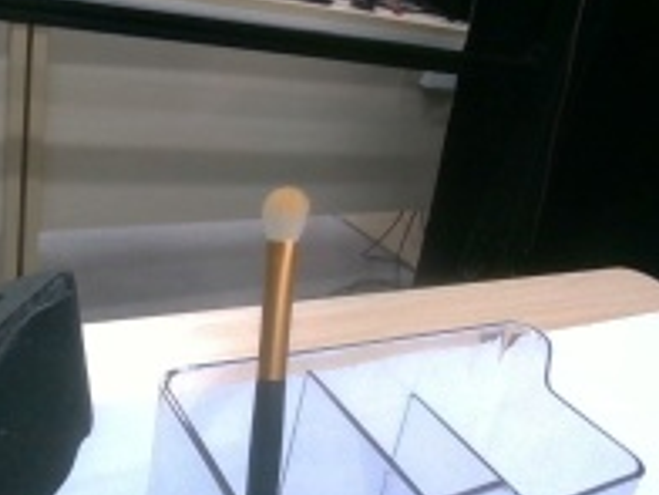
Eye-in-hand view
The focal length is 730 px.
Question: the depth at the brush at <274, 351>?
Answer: About 0.2m

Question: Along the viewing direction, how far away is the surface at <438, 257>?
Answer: About 1.6m

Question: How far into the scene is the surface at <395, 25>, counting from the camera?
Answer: About 1.7m

